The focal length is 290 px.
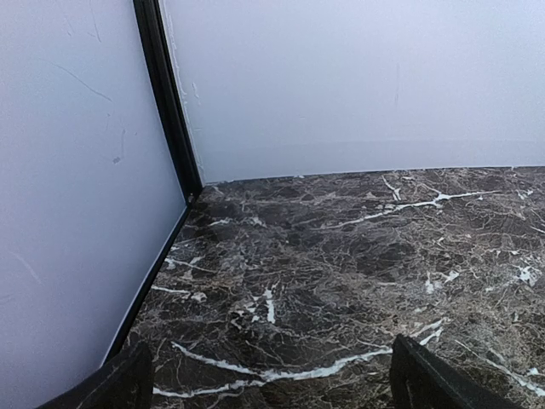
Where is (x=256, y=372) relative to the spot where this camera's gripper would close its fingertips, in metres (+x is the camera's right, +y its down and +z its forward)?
(-0.009, 0.073, 0.105)

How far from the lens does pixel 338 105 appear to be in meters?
0.422

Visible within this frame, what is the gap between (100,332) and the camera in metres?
0.264

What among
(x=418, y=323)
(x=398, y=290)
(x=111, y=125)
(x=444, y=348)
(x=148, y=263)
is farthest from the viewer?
(x=148, y=263)

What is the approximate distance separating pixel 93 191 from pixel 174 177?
8.10 inches

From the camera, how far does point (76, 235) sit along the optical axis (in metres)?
0.254

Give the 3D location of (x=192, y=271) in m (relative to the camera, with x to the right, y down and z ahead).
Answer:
(-0.079, 0.072, 0.308)

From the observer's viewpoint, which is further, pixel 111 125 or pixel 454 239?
pixel 111 125

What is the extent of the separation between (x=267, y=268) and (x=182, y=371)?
133 millimetres

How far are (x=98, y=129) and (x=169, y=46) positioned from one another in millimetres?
202

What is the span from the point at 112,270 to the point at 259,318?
185 millimetres

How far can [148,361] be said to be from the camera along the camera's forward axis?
0.091 meters

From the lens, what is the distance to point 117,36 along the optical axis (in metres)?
0.316

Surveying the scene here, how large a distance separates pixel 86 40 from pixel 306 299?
368mm

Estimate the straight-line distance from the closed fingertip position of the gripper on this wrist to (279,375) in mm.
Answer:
124

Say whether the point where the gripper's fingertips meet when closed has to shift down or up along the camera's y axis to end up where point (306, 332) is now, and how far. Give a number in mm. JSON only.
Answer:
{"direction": "down", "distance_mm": 50}

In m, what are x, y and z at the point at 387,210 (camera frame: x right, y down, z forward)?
(0.152, 0.007, 0.345)

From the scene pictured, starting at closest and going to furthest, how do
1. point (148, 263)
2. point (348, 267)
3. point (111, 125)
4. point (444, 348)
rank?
point (444, 348), point (348, 267), point (111, 125), point (148, 263)

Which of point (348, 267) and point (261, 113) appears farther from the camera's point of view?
point (261, 113)

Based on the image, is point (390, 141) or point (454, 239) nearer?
point (454, 239)

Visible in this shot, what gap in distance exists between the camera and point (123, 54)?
33.2 centimetres

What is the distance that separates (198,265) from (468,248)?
0.299 metres

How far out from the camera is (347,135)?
445 mm

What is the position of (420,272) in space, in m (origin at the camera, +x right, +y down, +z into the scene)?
(0.150, 0.065, 0.252)

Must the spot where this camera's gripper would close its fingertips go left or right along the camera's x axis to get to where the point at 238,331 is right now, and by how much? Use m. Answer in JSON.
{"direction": "left", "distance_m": 0.026}

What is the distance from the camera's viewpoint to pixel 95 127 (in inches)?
11.43

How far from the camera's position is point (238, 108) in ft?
1.470
